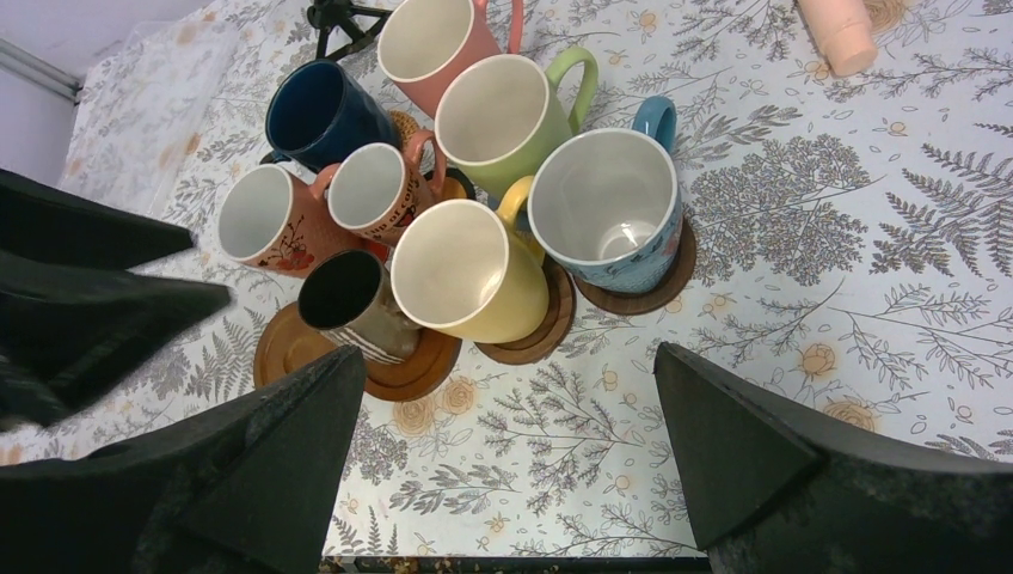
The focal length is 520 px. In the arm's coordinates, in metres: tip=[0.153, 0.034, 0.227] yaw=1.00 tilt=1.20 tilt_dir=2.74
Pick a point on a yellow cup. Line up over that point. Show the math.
Yellow cup: at (470, 286)
Going straight down, the gripper lands at: (645, 408)
Gap right in the image: about -0.116 m
Gap up in the image: about 0.090 m
Image right, in the arm's axes = (cos(yaw), sin(yaw)) = (cos(1.00), sin(1.00)) = (0.540, 0.841)
Image up, in the arm's axes = (-sin(yaw), cos(yaw)) = (-0.841, 0.540)
Move = gap right * image right + gap up * image up = -0.116 * (0.540, 0.841) + 0.090 * (-0.841, 0.540) = (-0.138, -0.049) m
Goal = tip + move = (0.153, 0.034) + (-0.138, -0.049) = (0.015, -0.015) m
Length of the move = sqrt((-0.138)^2 + (-0.049)^2) = 0.146 m
Lined up before moving (within 0.02 m)? 0.146 >= 0.02, so no
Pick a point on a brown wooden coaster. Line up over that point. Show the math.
Brown wooden coaster: at (620, 304)
Going straight down, the gripper lands at: (645, 408)
Gap right in the image: about -0.011 m
Gap up in the image: about 0.071 m
Image right, in the arm's axes = (cos(yaw), sin(yaw)) = (cos(1.00), sin(1.00)) = (0.540, 0.841)
Image up, in the arm's axes = (-sin(yaw), cos(yaw)) = (-0.841, 0.540)
Move = gap right * image right + gap up * image up = -0.011 * (0.540, 0.841) + 0.071 * (-0.841, 0.540) = (-0.066, 0.029) m
Goal = tip + move = (0.153, 0.034) + (-0.066, 0.029) = (0.087, 0.063) m
Length of the move = sqrt((-0.066)^2 + 0.029^2) = 0.072 m
Lined up before moving (within 0.02 m)? 0.072 >= 0.02, so no
